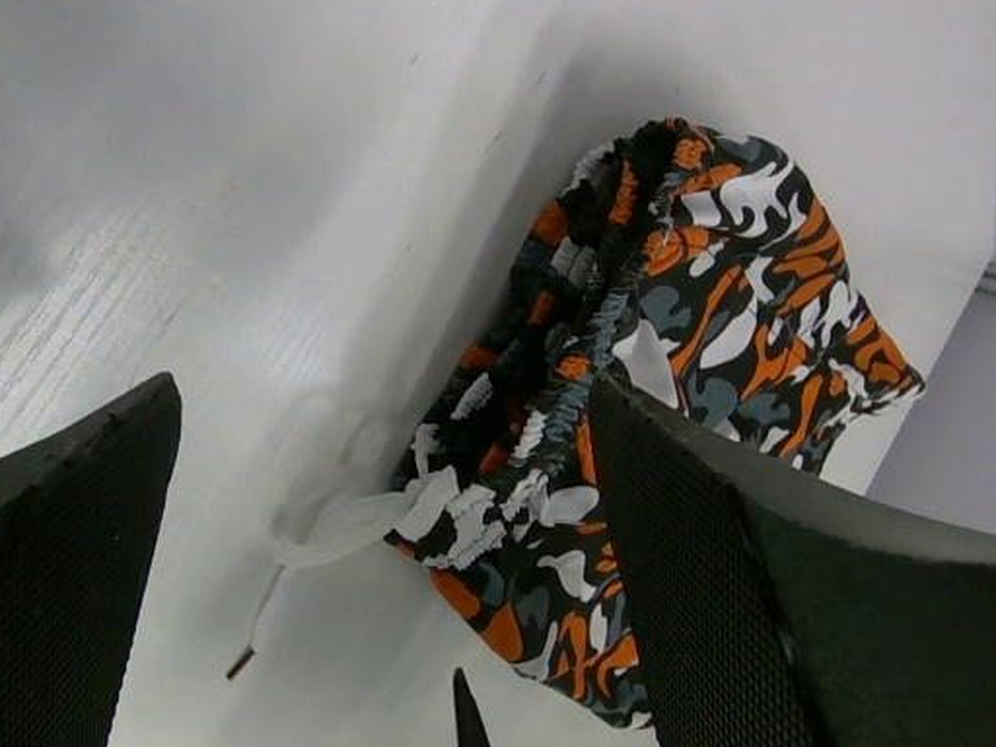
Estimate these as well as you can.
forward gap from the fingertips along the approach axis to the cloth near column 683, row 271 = 5 in.
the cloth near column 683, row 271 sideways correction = Right: 5 in.
